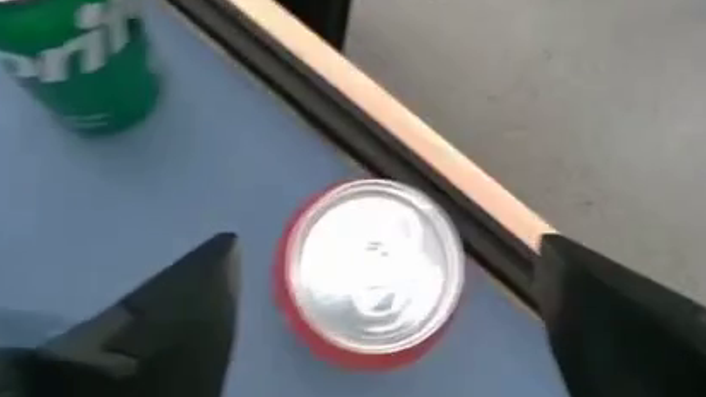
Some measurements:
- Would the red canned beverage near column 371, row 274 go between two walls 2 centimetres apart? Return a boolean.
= False
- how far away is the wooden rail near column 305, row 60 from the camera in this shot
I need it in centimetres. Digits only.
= 27.3
